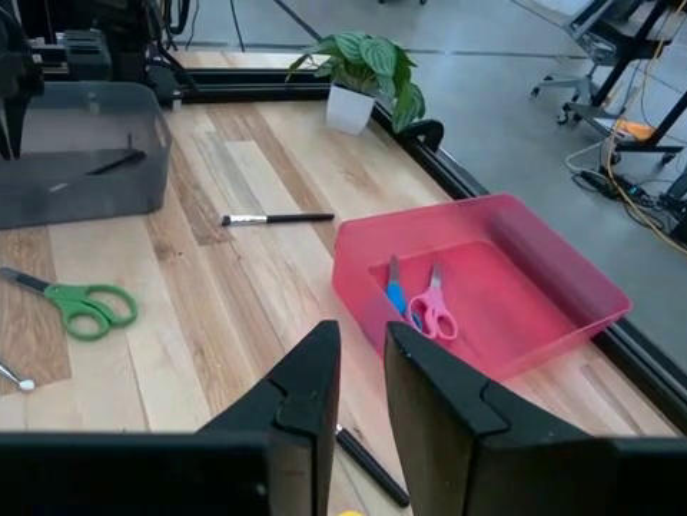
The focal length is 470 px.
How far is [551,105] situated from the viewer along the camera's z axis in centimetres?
375.3

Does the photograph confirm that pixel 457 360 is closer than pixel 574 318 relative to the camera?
Yes

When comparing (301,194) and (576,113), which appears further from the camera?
(576,113)

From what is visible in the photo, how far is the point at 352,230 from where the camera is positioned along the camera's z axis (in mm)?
454

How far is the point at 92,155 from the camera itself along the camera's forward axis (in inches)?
20.80

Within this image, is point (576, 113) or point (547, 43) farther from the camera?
point (547, 43)

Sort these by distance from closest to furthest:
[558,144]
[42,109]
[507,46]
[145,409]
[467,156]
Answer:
1. [145,409]
2. [42,109]
3. [467,156]
4. [558,144]
5. [507,46]

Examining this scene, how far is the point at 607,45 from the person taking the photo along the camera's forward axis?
335.1 cm

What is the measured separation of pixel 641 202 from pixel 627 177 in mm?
283

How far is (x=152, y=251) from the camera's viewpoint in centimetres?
45.0

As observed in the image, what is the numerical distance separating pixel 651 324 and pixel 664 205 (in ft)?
3.67

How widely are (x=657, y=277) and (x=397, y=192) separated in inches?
89.58

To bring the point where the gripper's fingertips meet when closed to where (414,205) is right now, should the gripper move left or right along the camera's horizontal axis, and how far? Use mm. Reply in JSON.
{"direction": "right", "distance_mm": 89}

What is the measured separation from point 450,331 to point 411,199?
22.5 cm

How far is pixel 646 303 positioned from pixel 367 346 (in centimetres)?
222.6

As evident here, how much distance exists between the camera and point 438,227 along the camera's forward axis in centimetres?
53.5

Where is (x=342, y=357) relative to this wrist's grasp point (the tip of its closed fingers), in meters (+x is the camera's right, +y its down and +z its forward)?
(-0.006, 0.071, 0.311)

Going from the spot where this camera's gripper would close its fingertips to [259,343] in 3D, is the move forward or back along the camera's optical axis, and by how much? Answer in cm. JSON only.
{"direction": "forward", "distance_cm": 29.8}

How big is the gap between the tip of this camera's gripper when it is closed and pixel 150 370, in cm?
30.5

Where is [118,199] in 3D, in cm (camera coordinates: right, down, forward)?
(-22.7, -5.8, 45.6)

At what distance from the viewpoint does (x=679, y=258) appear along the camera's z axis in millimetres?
2543

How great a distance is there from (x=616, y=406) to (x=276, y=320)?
1.117 feet

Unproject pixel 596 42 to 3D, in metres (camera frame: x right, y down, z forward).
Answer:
(1.798, -1.537, 3.399)

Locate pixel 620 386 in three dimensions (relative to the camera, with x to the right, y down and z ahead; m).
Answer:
(0.281, 0.130, 0.484)

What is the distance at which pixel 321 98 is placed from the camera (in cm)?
78.0

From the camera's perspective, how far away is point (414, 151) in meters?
0.72

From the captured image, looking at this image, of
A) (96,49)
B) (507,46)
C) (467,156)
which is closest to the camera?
(96,49)
